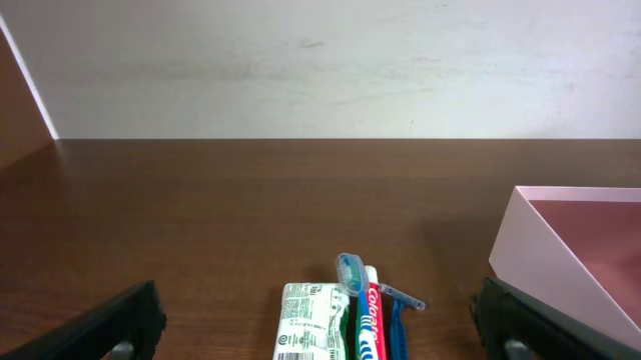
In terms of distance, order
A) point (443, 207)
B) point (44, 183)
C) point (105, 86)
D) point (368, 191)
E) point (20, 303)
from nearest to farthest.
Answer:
1. point (20, 303)
2. point (443, 207)
3. point (368, 191)
4. point (44, 183)
5. point (105, 86)

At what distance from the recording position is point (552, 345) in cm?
6.5

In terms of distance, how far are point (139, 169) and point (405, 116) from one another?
0.474 meters

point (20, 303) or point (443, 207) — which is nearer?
point (20, 303)

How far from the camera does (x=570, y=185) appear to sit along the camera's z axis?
474 mm

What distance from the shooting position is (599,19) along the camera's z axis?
0.515 m

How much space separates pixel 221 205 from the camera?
1.444 feet

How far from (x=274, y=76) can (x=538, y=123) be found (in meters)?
0.497

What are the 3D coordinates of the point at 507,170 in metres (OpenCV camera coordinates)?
(0.296, -0.017, 0.516)

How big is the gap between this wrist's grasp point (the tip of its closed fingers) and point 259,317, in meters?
0.216

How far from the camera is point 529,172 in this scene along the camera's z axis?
1.668 feet

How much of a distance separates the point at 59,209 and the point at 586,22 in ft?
2.751

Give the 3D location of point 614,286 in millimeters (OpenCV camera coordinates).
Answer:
(284, 102, 312)

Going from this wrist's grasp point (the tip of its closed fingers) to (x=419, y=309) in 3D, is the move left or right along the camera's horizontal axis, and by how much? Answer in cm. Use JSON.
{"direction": "right", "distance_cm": 8.8}

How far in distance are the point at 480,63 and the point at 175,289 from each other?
0.570m

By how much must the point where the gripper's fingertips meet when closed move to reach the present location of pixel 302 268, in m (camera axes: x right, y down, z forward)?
(-0.018, 0.057, 0.242)

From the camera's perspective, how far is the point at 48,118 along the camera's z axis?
2.077 ft

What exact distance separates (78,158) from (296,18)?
453 mm

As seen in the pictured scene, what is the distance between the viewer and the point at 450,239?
374mm

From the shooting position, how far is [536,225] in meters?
0.270

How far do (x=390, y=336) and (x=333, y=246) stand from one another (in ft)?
0.402

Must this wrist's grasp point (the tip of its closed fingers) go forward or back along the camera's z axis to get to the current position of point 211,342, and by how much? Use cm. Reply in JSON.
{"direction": "forward", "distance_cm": 17.0}

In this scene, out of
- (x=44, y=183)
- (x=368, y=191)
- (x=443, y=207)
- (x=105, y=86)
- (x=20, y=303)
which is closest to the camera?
(x=20, y=303)

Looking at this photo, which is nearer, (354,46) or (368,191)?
(368,191)

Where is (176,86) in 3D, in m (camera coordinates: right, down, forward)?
(-0.266, -0.174, 0.594)

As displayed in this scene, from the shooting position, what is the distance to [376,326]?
25.2 cm

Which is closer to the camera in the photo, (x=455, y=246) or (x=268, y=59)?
(x=455, y=246)
